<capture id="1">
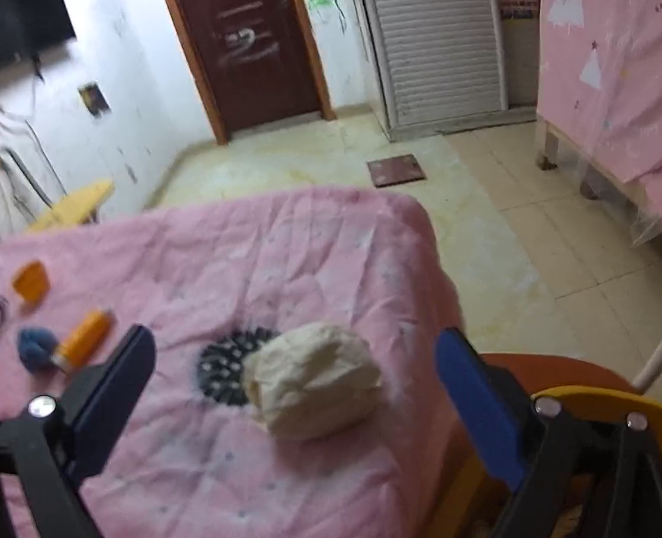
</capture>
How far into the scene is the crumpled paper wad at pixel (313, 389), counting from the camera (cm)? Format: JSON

{"estimate_cm": 13.0}

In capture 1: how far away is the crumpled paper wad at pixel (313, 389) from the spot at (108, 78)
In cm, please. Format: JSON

{"estimate_cm": 222.6}

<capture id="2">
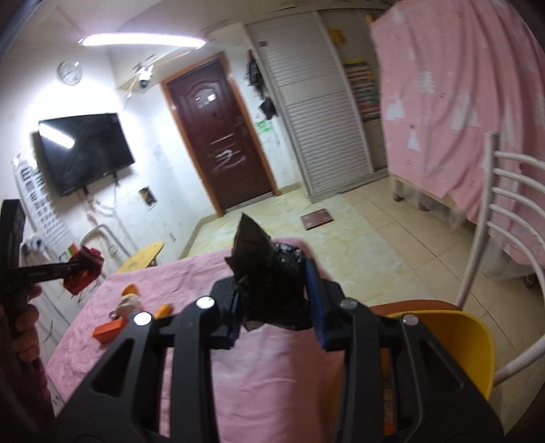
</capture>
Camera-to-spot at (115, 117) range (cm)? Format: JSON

{"estimate_cm": 131.5}

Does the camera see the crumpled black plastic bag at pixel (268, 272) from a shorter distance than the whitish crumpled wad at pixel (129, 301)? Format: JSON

{"estimate": true}

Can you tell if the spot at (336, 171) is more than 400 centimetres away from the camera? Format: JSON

{"estimate": false}

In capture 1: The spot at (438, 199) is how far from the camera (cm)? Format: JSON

{"estimate_cm": 150.6}

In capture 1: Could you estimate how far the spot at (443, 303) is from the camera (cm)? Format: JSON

{"estimate_cm": 24.8}

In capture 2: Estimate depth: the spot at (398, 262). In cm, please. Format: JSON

{"estimate_cm": 107.2}

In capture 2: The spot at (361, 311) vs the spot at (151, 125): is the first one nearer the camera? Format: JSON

{"estimate": true}

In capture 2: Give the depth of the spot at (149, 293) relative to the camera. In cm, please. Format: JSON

{"estimate_cm": 32.5}

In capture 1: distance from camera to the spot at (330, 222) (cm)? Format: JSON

{"estimate_cm": 24.3}

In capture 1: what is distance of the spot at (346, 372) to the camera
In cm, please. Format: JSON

{"estimate_cm": 13.4}

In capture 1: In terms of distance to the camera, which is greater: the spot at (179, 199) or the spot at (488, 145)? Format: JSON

{"estimate": "spot at (179, 199)"}

